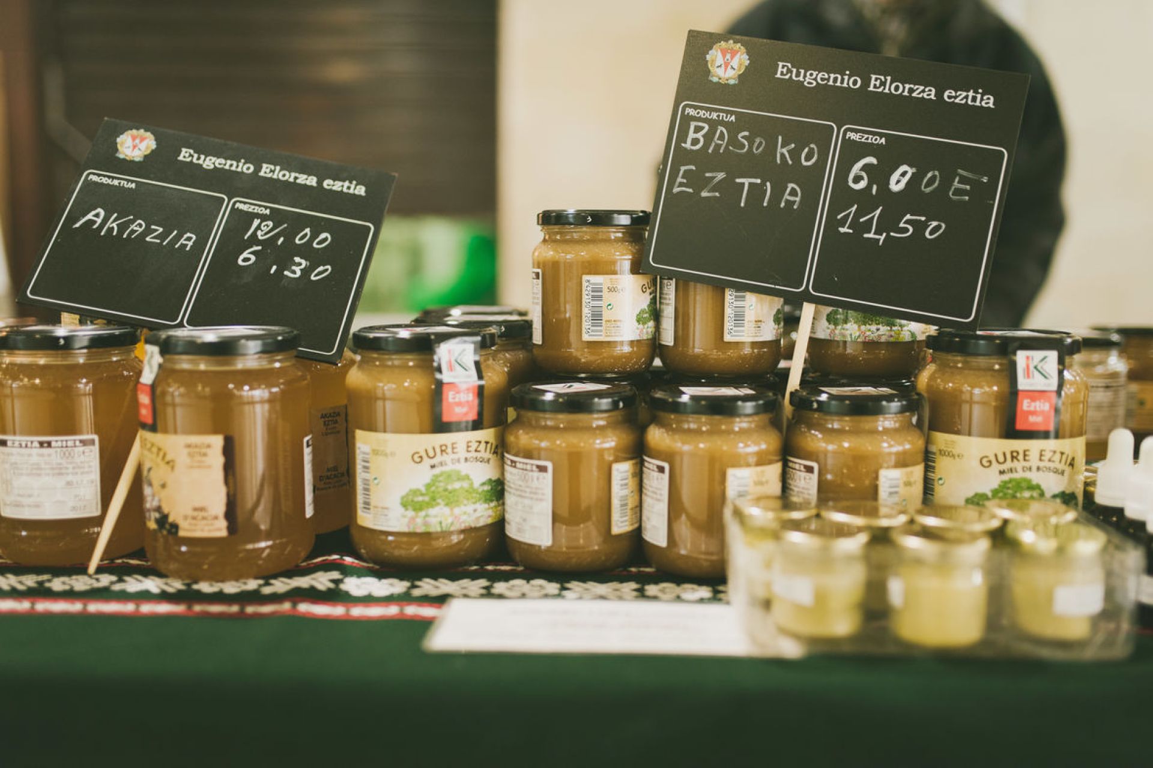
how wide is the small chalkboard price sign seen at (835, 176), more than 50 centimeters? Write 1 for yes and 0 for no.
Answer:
0
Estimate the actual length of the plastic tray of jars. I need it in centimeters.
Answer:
about 19.9 centimeters
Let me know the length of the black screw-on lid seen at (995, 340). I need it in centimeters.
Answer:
about 8.9 centimeters
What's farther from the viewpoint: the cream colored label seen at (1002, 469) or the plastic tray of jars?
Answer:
the cream colored label
